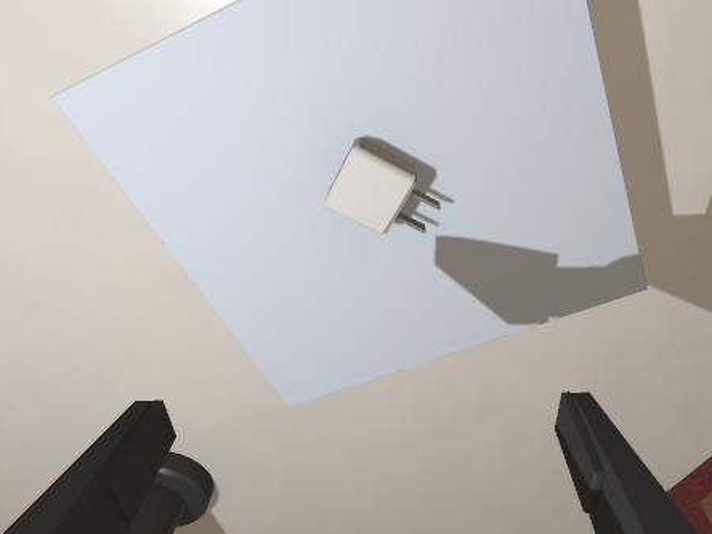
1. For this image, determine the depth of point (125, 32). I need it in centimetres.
26.9
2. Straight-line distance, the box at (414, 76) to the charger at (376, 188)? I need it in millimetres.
48
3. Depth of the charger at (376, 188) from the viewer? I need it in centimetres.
18.4
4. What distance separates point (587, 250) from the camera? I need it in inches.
8.3
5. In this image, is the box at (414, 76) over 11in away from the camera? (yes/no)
no
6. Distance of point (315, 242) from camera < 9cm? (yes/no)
no
